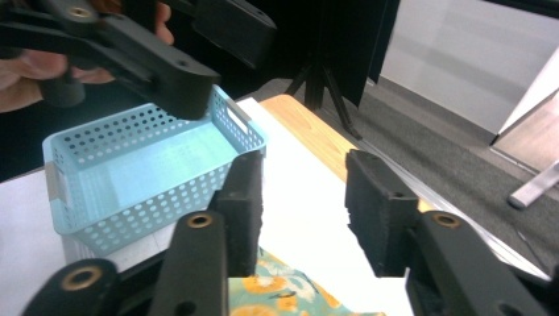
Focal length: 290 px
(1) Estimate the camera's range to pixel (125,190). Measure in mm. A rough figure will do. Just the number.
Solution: 473
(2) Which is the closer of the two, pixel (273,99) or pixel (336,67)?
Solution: pixel (273,99)
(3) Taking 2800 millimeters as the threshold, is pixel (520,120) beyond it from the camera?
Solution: Nope.
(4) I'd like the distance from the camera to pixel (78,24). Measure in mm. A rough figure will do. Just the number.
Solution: 92
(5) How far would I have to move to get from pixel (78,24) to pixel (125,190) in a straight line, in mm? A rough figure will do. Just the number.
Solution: 436
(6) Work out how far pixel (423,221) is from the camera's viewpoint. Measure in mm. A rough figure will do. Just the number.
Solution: 66
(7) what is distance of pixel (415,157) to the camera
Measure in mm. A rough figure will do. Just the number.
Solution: 1431
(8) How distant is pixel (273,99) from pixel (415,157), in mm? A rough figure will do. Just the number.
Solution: 1023
